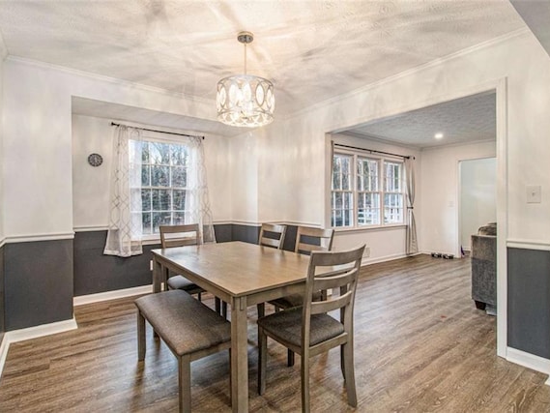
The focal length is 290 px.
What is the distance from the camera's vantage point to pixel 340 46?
2443mm

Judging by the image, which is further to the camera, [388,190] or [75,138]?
[388,190]

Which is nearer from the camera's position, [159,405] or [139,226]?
[159,405]

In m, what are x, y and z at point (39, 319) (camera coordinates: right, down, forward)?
(-2.15, 1.03, 2.58)

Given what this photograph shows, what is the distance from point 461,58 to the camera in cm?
258

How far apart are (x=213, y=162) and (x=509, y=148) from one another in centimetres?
351

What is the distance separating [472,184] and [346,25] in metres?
6.60

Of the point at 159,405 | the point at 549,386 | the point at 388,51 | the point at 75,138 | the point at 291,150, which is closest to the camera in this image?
the point at 159,405

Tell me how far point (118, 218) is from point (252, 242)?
1818 mm

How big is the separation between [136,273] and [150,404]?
2.31 m

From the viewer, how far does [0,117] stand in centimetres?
235

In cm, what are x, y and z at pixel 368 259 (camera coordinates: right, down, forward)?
(176, 100, 565)

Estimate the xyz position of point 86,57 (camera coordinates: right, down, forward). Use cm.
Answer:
(-167, -132, 253)

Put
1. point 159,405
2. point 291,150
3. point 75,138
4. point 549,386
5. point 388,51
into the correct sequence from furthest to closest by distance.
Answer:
1. point 291,150
2. point 75,138
3. point 388,51
4. point 549,386
5. point 159,405

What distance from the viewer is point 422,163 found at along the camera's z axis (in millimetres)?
6808

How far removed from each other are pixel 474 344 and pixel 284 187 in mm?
2747

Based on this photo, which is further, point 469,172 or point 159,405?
point 469,172

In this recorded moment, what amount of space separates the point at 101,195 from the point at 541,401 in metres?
4.29

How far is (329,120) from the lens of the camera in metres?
3.71

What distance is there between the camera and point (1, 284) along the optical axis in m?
2.34

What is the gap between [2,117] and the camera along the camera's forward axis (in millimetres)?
2404

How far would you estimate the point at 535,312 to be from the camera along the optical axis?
87.3 inches

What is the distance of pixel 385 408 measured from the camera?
5.68ft
